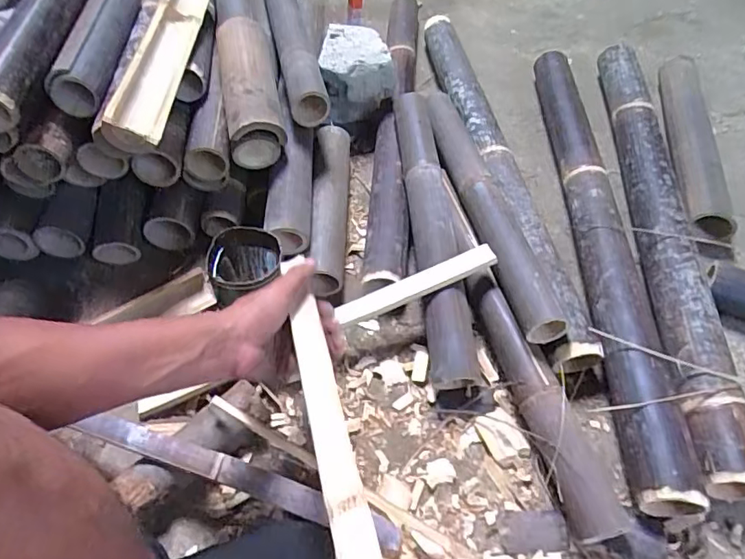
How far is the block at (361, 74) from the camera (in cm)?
97.6
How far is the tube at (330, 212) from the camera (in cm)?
84.3
